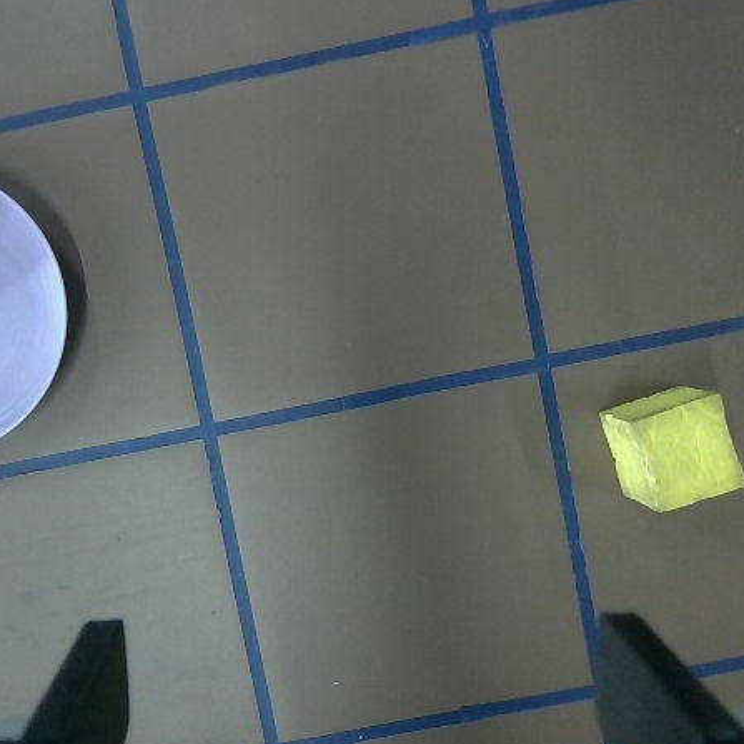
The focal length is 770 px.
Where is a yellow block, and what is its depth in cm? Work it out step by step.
Pixel: (669, 440)
Endpoints: (616, 466), (727, 432)
Span in the image = √((727 − 616)² + (466 − 432)²) = 116 px
Actual span ≈ 7.4 cm
Distance = focal length × actual span ÷ span in the image = 770 × 7.4 ÷ 116 = 49.1 cm
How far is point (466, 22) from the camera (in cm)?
53.0
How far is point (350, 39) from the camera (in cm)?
53.2
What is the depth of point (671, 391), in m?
0.527
